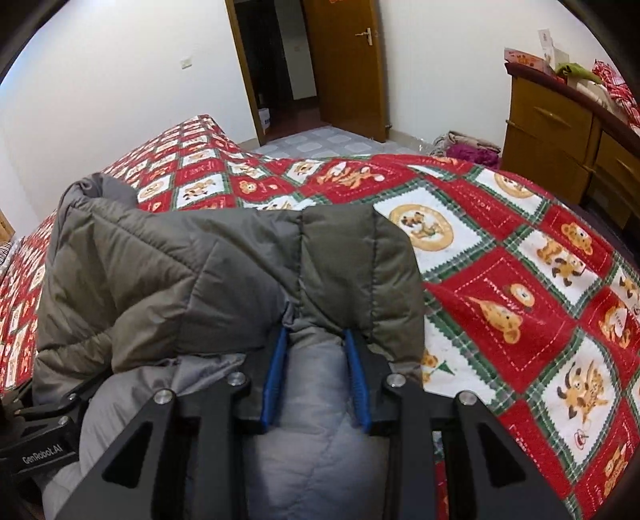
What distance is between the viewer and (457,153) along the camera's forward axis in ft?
3.096

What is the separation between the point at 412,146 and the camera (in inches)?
61.98

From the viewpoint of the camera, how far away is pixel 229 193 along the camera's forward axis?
32.8 cm

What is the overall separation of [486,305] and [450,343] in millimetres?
40

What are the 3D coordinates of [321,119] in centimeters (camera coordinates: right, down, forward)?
(9.6, -171.1, 237.8)

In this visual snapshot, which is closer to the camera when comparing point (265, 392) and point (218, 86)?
point (265, 392)

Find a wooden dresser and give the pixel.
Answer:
[560, 131]

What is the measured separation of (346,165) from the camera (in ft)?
1.001

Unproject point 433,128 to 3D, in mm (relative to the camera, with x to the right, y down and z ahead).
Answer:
(804, -960, 1285)

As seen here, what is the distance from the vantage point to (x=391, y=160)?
0.297 metres

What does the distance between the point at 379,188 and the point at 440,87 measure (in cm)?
148.5

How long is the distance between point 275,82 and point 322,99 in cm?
129.9

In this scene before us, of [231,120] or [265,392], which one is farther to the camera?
[231,120]

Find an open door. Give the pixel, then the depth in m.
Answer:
(343,68), 1.556 m

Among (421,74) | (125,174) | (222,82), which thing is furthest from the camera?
(222,82)

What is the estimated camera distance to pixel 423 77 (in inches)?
42.64

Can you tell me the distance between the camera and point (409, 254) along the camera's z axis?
0.375 feet

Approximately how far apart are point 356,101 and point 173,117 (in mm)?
1538

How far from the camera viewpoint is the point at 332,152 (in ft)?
5.816
